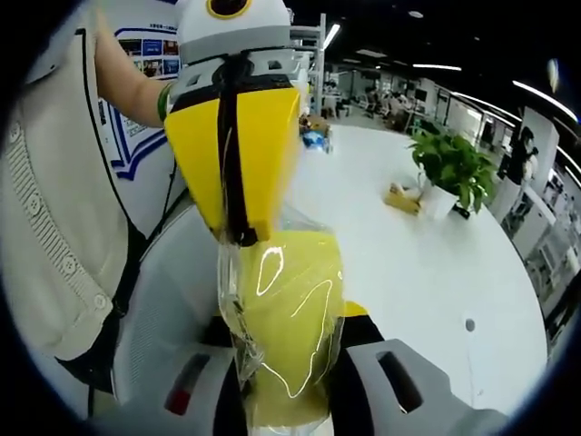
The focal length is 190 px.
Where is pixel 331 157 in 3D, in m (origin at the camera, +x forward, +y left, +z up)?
(0.940, -0.204, 0.294)

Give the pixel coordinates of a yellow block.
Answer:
(292, 317)

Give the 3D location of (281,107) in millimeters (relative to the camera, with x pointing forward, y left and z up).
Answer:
(63, 4, 40)

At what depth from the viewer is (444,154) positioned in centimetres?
43.8

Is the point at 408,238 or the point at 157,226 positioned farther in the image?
the point at 157,226

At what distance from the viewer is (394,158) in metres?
0.995

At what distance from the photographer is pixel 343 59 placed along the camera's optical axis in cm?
416.0

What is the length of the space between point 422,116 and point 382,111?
4.104ft

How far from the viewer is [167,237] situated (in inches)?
12.03

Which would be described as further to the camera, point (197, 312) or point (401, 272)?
point (401, 272)

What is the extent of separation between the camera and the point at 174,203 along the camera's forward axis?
1.835 metres

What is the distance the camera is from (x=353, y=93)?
4.798 meters

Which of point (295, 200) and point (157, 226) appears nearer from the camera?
point (295, 200)

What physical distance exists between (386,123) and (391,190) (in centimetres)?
549.9

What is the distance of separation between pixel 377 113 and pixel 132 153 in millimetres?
5942

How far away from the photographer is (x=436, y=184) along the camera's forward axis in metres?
0.508

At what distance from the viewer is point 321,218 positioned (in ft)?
1.890

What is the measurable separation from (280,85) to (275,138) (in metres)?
0.036
